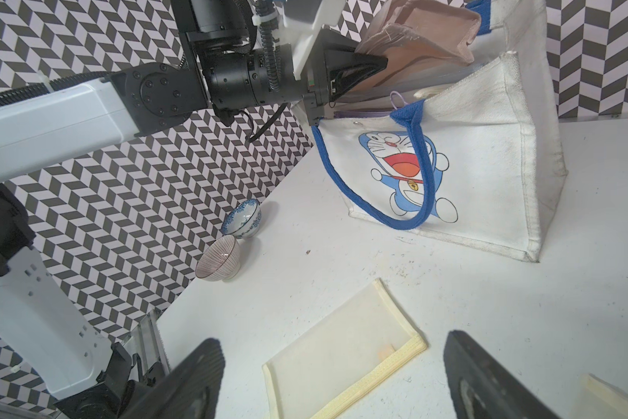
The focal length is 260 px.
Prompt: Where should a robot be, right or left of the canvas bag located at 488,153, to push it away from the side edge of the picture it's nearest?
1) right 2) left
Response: 1

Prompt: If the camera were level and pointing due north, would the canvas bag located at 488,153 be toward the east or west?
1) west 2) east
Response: 2

